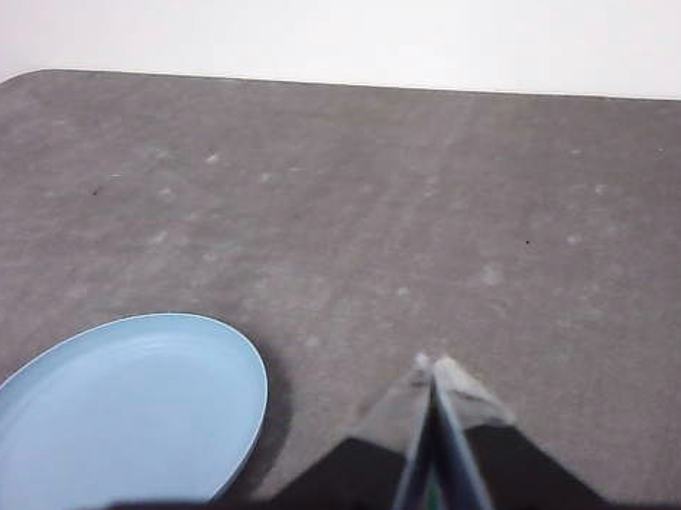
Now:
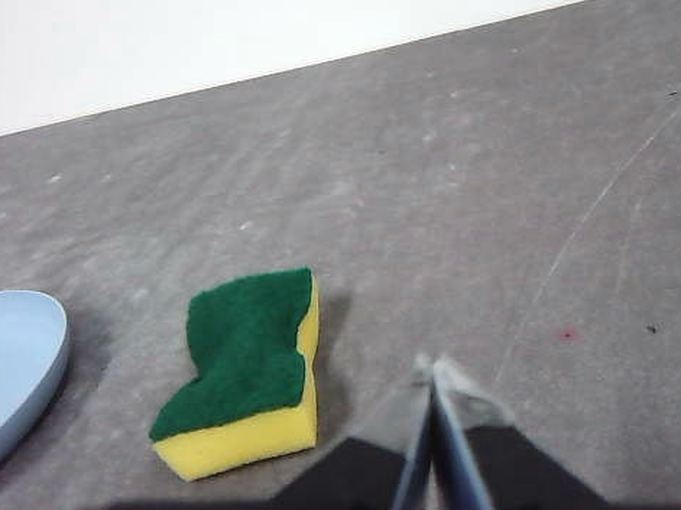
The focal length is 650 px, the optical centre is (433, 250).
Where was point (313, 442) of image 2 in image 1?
out of view
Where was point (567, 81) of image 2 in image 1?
out of view
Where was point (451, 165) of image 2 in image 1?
[595, 285]
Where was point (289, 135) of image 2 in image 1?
[438, 185]
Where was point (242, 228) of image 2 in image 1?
[399, 294]
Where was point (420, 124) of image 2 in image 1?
[565, 219]
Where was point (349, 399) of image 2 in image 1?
out of view
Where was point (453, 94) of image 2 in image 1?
[597, 188]
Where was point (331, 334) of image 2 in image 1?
hidden
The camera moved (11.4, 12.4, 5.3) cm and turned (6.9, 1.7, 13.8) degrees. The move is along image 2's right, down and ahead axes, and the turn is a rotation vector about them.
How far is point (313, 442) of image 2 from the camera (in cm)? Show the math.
Same point in image 1: out of view, so can't triangulate
Depth ≈ 28.3 cm
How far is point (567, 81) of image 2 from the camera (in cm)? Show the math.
Same point in image 1: out of view, so can't triangulate
Depth ≈ 54.9 cm
